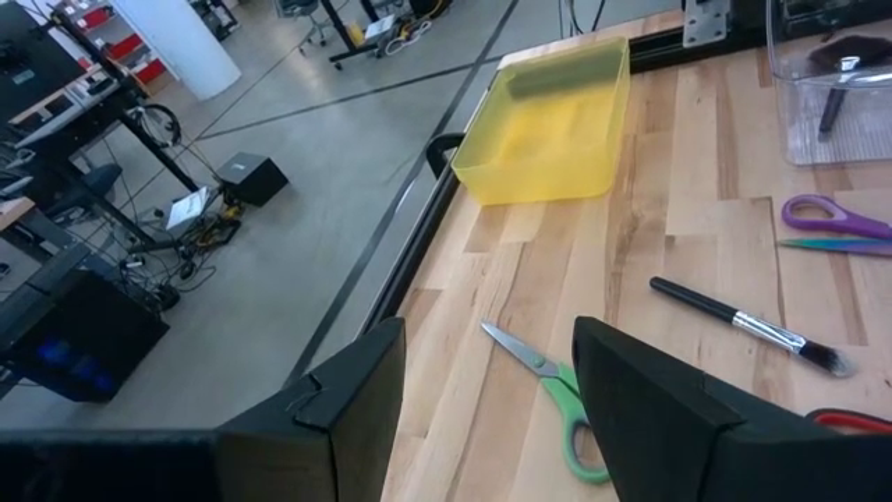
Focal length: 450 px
> If the gripper moved sideways into the silver ferrule, which side of the gripper, right or left, would trail behind the contact, as the camera sees it? Format: JSON
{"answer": "left"}
> Which side of the silver ferrule would you tap to send it toward the middle of the picture, left or right? Format: JSON
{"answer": "right"}
